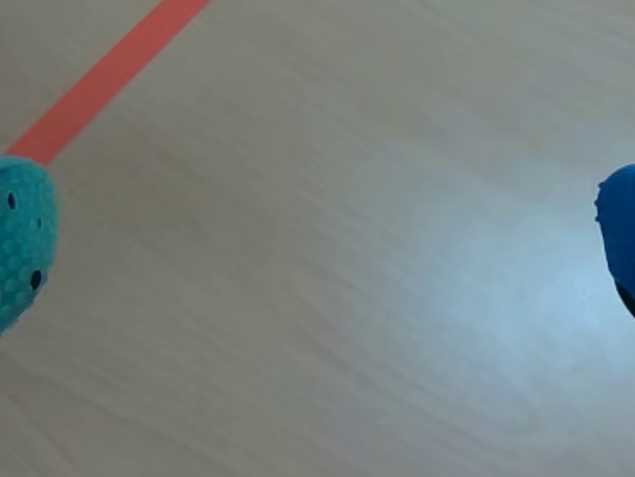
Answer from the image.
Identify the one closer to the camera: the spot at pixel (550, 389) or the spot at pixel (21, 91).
The spot at pixel (550, 389).
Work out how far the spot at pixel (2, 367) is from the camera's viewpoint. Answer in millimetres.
About 287 millimetres.
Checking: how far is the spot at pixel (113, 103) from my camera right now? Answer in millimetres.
About 331 millimetres.
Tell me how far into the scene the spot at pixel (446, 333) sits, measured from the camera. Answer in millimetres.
About 290 millimetres.
